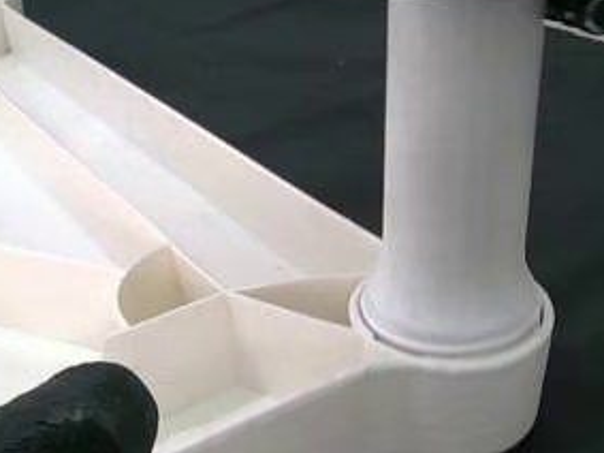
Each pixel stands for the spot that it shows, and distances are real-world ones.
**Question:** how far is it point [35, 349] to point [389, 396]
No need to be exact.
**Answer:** Roughly 13 cm

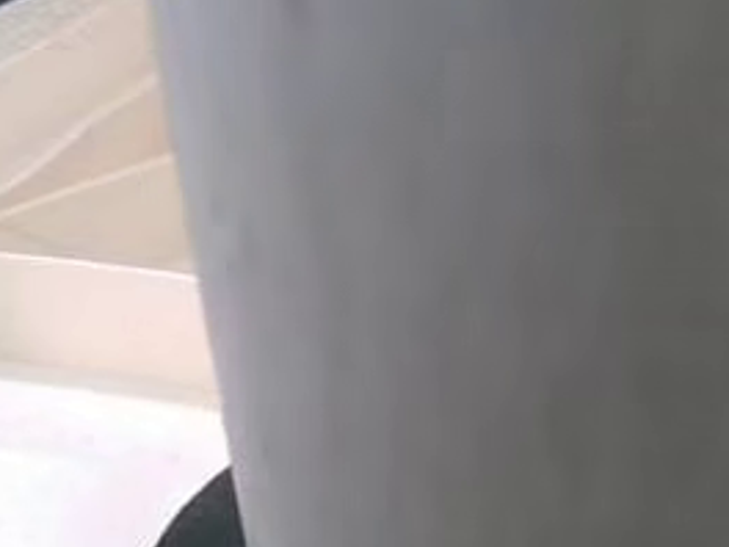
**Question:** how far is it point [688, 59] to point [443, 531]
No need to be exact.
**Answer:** Roughly 2 cm

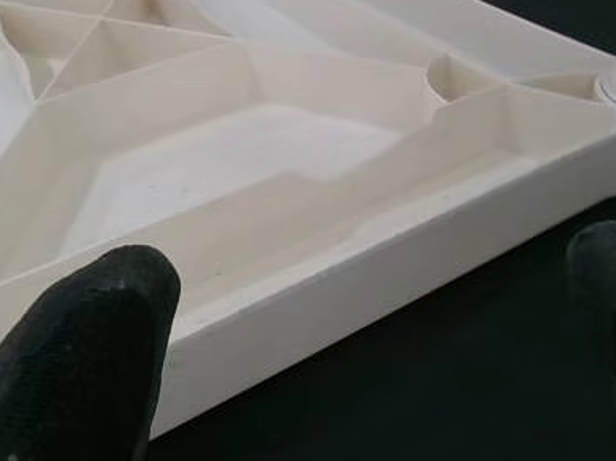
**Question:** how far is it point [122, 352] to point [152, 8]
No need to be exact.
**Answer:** Roughly 37 cm

